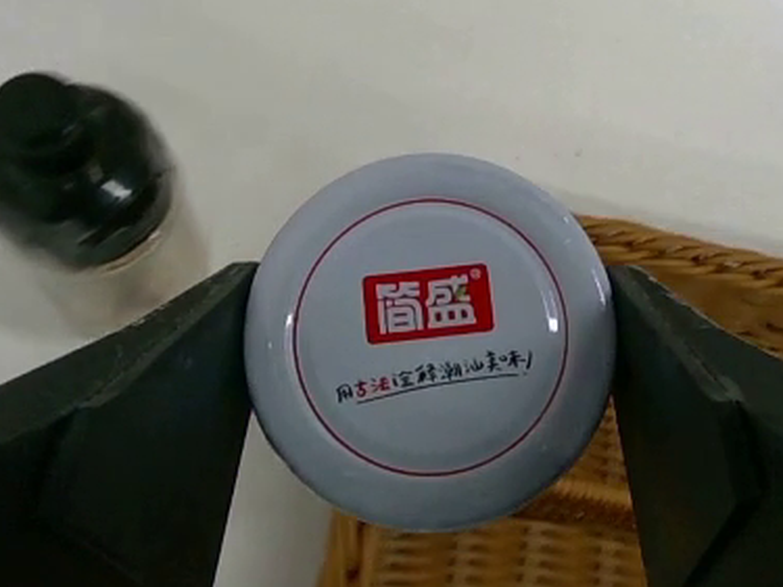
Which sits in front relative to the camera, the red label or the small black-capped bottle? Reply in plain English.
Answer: The red label, it seems.
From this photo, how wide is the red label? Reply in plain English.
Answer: 0.012 m or so.
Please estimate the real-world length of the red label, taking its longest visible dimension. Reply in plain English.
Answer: Approximately 0.021 m.
